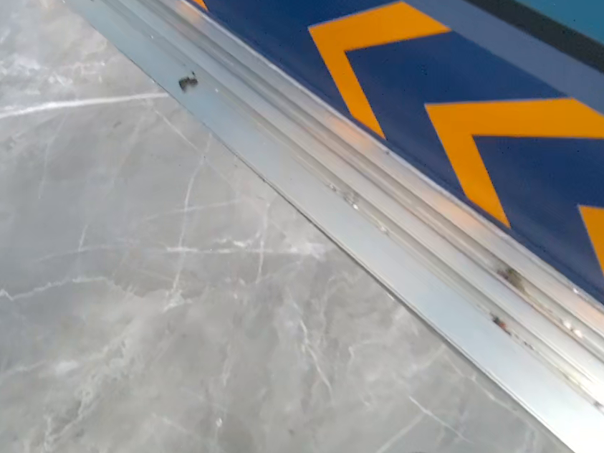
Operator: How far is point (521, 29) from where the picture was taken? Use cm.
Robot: 23.4
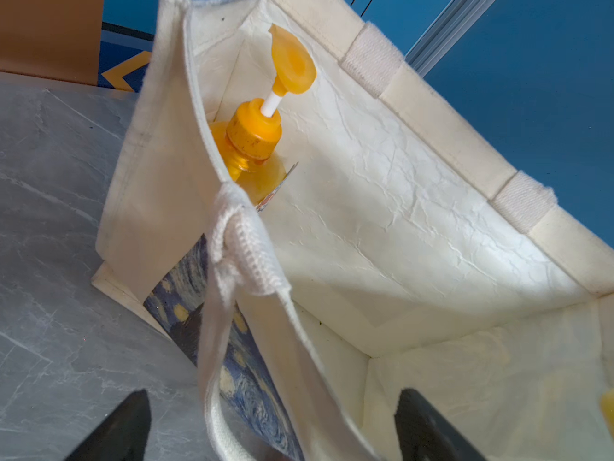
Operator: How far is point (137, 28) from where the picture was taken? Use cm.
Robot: 39.7
